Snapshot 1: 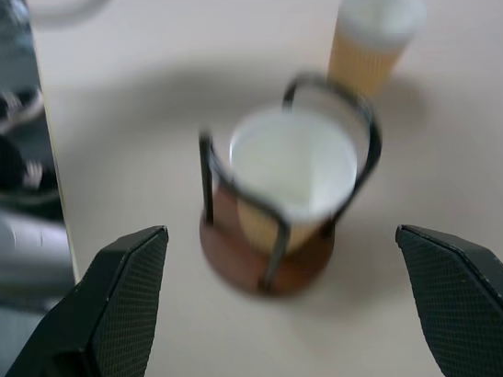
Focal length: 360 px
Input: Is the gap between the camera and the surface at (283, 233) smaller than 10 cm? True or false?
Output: False.
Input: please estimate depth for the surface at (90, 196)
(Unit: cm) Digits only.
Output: 29.6
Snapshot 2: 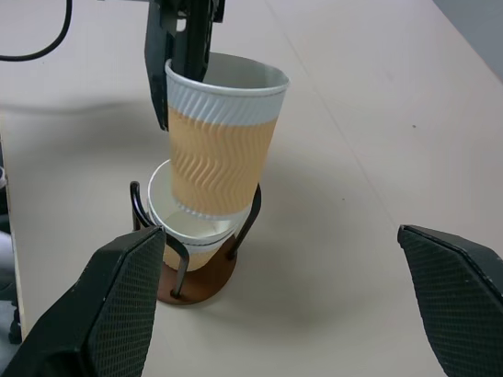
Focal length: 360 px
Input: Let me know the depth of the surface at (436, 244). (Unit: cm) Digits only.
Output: 8.5
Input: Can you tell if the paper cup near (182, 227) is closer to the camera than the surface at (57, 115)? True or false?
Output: True.
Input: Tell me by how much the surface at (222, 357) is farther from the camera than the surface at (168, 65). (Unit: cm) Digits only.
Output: 12.2
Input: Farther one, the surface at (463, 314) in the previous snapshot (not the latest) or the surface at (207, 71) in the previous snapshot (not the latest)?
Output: surface at (207, 71) in the previous snapshot (not the latest)
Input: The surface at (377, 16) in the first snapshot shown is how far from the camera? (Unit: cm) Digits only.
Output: 33.4
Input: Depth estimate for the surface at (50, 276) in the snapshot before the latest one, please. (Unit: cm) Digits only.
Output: 43.1
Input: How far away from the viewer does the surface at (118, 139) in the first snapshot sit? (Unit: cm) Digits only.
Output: 32.4
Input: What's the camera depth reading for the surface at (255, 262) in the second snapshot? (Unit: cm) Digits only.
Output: 36.0
